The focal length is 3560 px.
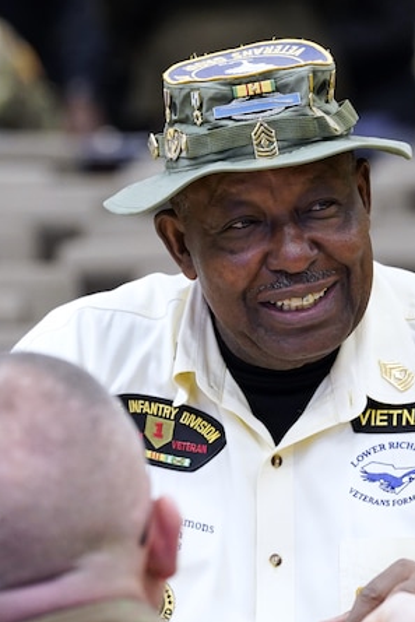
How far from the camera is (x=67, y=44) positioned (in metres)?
13.5

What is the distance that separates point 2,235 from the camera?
391 inches

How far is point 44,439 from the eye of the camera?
3101mm

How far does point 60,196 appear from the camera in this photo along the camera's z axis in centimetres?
1062

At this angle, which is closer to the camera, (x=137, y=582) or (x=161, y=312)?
(x=137, y=582)

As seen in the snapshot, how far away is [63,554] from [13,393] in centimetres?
19

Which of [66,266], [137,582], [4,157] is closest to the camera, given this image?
[137,582]

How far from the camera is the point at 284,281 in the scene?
4835mm

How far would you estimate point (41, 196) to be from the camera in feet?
35.1

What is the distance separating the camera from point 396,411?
490 cm

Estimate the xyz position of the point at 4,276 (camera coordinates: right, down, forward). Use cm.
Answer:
(-49, -8, 866)

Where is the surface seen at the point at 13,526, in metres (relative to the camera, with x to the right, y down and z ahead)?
(-0.16, 0.18, 3.03)

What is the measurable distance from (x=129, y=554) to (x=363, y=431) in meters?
1.82

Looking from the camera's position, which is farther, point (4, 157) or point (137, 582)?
point (4, 157)

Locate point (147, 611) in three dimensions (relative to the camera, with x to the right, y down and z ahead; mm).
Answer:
(-52, 261, 3091)

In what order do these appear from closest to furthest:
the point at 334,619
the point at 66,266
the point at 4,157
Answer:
1. the point at 334,619
2. the point at 66,266
3. the point at 4,157

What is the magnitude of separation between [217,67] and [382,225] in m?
4.21

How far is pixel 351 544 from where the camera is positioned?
470 cm

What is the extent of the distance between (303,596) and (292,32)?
6487 mm

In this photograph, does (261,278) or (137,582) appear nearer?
(137,582)

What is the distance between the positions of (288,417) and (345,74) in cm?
695

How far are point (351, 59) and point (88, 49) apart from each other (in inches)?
42.6

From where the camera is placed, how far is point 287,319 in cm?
483
